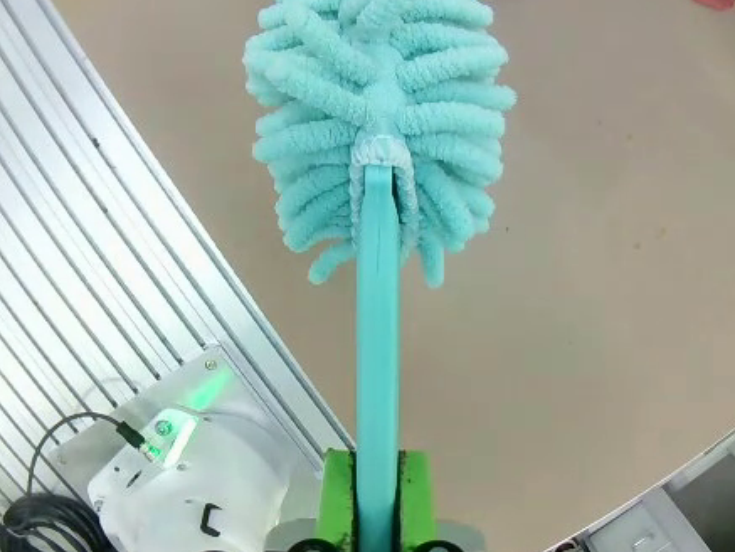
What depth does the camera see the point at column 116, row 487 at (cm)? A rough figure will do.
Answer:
I'd say 59 cm.
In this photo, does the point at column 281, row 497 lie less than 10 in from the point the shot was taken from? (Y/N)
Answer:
N
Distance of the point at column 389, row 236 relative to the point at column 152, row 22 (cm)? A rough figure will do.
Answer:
Straight line: 32 cm.
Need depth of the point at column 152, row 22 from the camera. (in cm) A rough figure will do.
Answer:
It's 37 cm away.
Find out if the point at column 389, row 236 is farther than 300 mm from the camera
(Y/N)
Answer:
N
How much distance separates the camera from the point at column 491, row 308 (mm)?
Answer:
Close to 421 mm.
